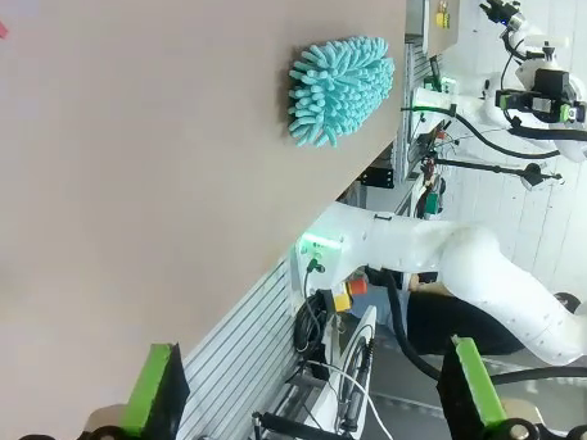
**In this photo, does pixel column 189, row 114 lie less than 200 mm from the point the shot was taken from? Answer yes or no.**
no

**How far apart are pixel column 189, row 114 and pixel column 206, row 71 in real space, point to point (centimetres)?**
about 5.1 cm

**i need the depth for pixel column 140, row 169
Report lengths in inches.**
about 13.5 in

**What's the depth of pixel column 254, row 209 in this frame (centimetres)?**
about 56.9 cm

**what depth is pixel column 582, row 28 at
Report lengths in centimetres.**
about 215.7 cm

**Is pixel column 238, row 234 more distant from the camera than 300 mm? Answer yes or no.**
yes

